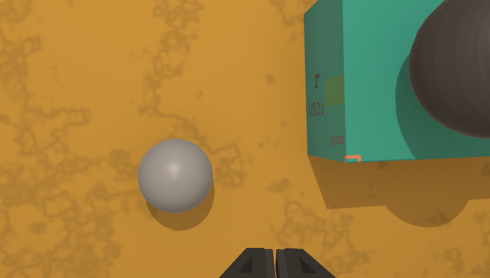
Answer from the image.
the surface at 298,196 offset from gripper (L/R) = right by 2.7 centimeters
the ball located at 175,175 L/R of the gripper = left
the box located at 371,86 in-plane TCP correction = right by 5.5 centimeters, up by 2.6 centimeters
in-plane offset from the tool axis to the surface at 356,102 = right by 4.7 centimeters, up by 1.8 centimeters
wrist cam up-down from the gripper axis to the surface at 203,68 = up by 2.4 centimeters
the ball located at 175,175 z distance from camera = 19.6 centimeters
